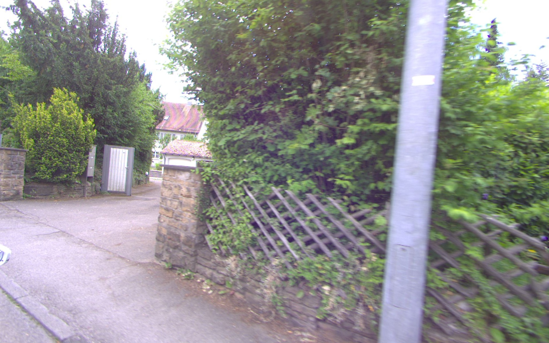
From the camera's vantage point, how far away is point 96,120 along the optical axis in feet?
33.2

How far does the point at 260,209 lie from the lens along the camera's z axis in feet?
9.93

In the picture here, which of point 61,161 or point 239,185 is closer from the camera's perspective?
point 239,185

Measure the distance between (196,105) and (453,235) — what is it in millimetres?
3248

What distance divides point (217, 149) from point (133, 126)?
1034cm

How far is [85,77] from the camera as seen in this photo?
30.3ft

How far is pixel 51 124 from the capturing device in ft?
26.2

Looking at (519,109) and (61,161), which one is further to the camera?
(61,161)

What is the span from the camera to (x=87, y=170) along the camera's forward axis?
9.10 m

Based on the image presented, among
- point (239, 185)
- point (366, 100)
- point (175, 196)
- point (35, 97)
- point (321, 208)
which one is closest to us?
point (366, 100)

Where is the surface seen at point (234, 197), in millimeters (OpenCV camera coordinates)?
(-480, 202, 3311)

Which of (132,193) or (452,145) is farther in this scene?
(132,193)

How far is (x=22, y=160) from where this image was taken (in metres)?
7.30

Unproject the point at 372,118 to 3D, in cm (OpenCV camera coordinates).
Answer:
(83, -50, 242)

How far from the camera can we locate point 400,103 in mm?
2434

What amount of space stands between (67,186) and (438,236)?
9.86 meters

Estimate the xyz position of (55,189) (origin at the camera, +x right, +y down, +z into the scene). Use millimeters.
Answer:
(-6378, 294, 8170)

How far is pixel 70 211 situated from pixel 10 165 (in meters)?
1.81

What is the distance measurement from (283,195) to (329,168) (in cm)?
61

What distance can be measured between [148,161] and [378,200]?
18448 mm

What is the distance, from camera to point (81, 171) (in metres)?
8.65

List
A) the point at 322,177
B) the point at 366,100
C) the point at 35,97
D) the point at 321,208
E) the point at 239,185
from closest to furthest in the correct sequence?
the point at 366,100
the point at 321,208
the point at 322,177
the point at 239,185
the point at 35,97

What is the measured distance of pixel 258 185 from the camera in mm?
3134
